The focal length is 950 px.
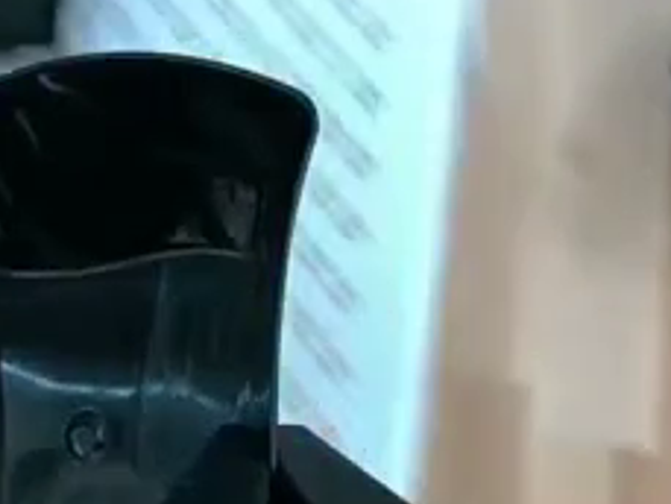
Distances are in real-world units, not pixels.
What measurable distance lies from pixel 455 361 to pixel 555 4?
0.482 feet

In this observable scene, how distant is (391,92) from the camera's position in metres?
0.229

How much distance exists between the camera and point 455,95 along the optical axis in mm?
232

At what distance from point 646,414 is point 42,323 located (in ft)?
0.857

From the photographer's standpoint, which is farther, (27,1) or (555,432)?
(555,432)

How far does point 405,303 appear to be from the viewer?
0.215 meters

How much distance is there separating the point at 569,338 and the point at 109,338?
250mm

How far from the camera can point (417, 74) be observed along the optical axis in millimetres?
229

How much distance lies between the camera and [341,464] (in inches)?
3.69

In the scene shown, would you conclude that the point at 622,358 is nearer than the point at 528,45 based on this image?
Yes

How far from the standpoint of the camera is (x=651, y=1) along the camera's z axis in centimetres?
39.0

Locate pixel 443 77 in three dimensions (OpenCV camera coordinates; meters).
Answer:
(0.024, -0.040, 0.228)

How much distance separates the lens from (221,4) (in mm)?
242

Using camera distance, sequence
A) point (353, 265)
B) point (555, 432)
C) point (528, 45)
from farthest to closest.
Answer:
1. point (528, 45)
2. point (555, 432)
3. point (353, 265)

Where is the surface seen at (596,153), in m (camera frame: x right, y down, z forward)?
(0.096, -0.036, 0.377)

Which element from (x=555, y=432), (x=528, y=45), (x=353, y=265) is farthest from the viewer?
(x=528, y=45)

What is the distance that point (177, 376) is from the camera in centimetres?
13.7

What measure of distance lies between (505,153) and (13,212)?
0.269 m

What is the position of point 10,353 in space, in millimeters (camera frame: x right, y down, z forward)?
(-51, 16, 142)

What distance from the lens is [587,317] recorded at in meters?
0.361

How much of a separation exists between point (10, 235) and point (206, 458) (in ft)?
0.217

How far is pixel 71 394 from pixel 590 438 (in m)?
0.251
